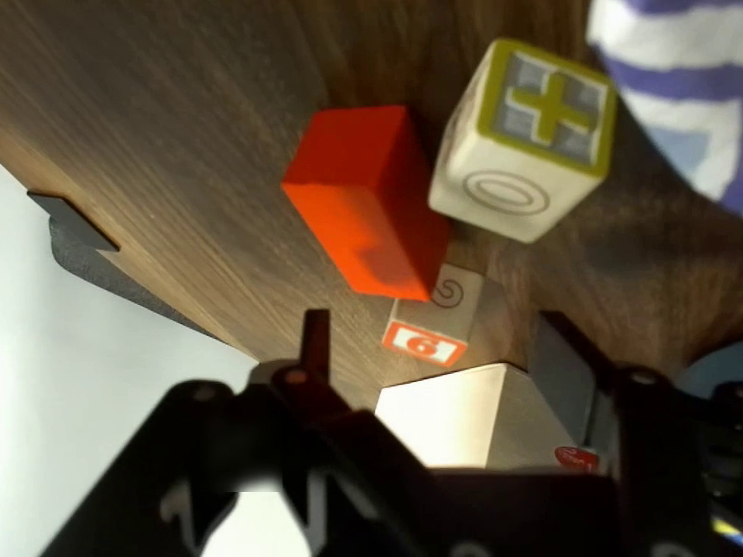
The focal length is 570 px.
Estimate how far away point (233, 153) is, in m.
0.207
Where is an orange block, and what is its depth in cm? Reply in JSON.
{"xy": [356, 182], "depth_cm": 14.4}
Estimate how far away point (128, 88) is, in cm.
19.3
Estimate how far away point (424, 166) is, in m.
0.172
